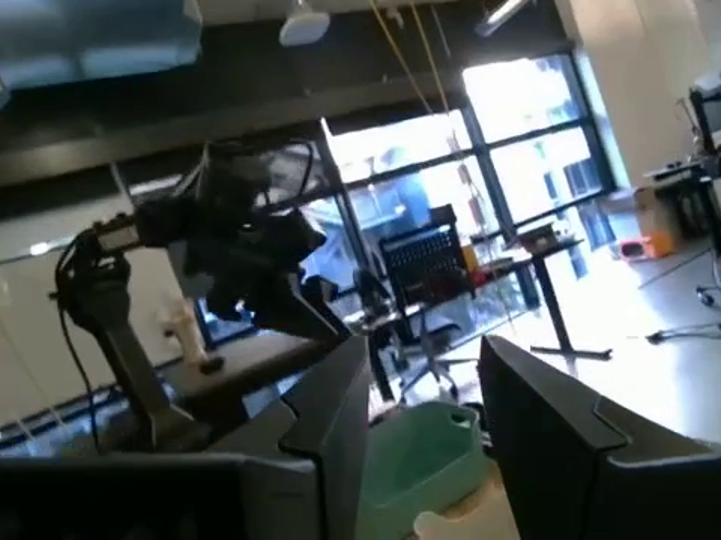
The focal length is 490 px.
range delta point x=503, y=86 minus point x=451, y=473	13.3 feet
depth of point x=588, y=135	16.1 feet
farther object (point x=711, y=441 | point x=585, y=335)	point x=585, y=335
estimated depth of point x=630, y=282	14.5 feet
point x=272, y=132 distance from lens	12.7 feet
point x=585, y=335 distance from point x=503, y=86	8.3 feet
